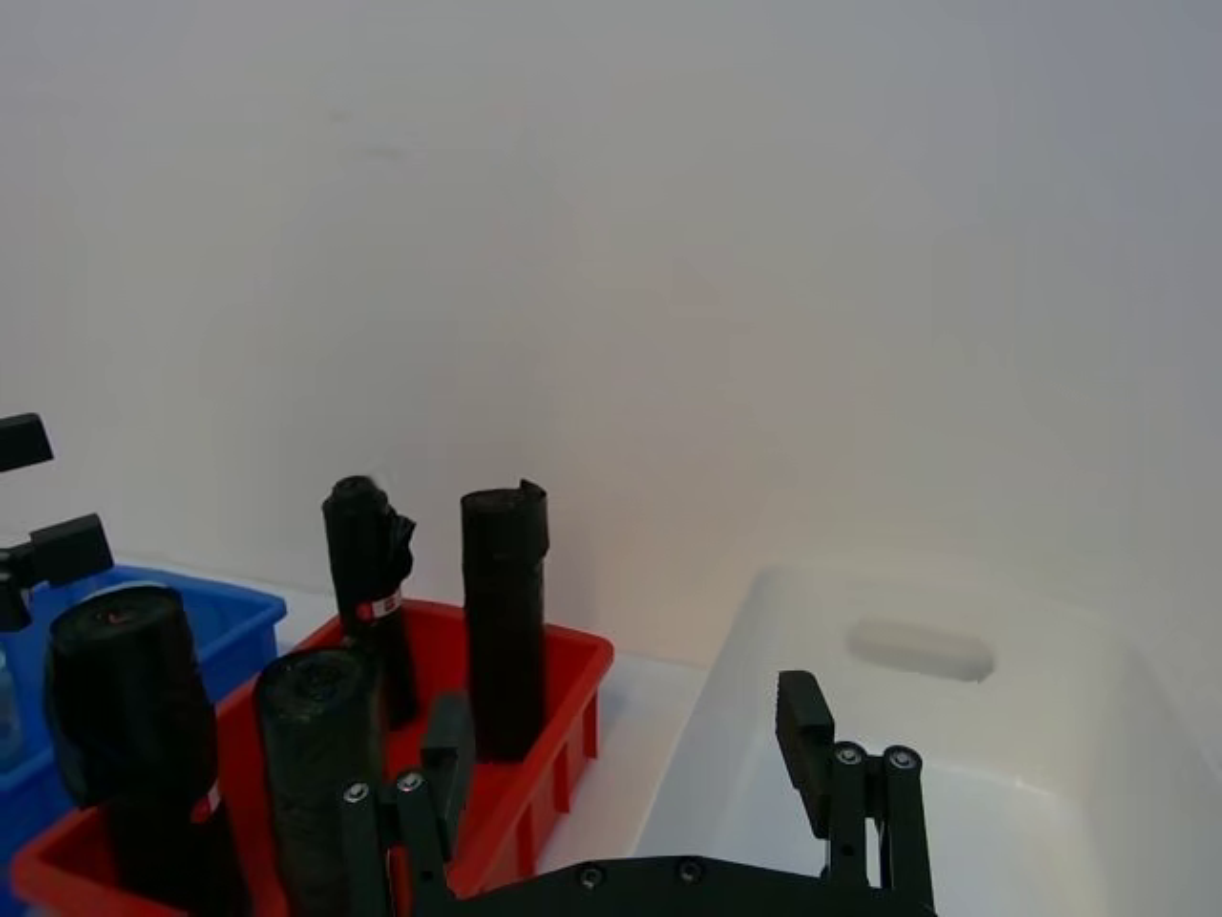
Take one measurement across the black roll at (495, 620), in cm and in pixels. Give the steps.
Real size ≈ 4.2 cm
Edges: (466, 620), (543, 620)
Size in the image = 543 − 466 = 77 px
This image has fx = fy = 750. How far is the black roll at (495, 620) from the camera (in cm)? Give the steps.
Depth = focal length × real size ÷ size in the image = 750 × 4.2 ÷ 77 = 40.9 cm
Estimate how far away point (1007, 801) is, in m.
0.414
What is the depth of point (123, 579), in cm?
51.9
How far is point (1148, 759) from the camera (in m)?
0.340
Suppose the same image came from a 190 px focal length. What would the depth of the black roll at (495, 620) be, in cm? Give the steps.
Depth = focal length × real size ÷ size in the image = 190 × 4.2 ÷ 77 = 10.4 cm
